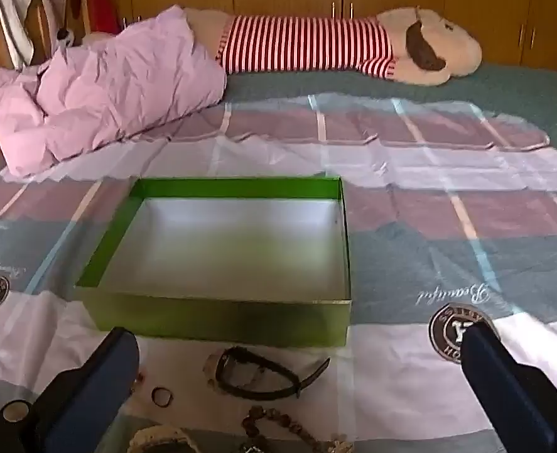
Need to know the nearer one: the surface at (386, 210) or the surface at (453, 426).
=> The surface at (453, 426).
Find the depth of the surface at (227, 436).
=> Roughly 30.2 cm.
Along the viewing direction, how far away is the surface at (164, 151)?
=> Roughly 71.6 cm.
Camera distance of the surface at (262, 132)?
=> Roughly 75.4 cm.
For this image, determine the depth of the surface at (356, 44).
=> Roughly 104.2 cm.
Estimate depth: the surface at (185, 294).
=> Roughly 43.4 cm.
